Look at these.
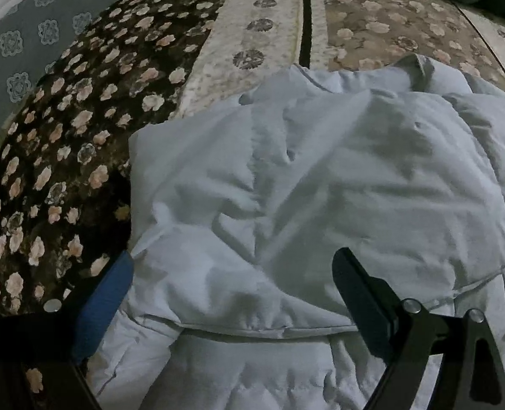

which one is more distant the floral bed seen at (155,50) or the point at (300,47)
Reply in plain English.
That's the floral bed seen at (155,50).
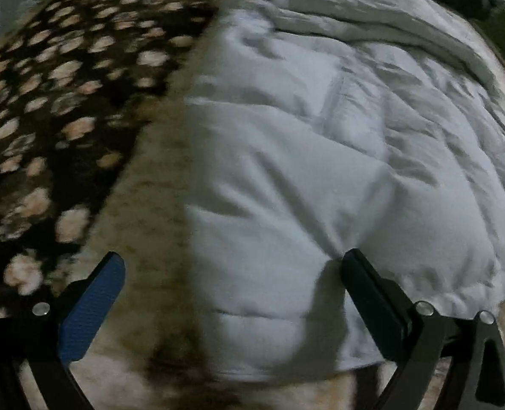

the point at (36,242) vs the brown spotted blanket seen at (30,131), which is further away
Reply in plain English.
The brown spotted blanket seen at (30,131) is farther.
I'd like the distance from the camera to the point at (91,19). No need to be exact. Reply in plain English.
Its depth is about 32 centimetres.
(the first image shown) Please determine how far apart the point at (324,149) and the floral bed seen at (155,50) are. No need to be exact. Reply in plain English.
Looks like 44 centimetres.
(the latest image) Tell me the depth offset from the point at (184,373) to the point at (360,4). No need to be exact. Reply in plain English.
Around 12 centimetres deeper.
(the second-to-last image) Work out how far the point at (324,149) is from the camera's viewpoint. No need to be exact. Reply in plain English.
Its depth is about 20 centimetres.
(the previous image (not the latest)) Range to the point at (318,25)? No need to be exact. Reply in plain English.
About 40 centimetres from the camera.
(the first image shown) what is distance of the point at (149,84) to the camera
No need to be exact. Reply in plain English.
About 40 centimetres.
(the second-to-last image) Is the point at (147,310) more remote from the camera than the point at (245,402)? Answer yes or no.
Yes.
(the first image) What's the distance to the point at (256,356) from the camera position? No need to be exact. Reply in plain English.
It's 17 centimetres away.
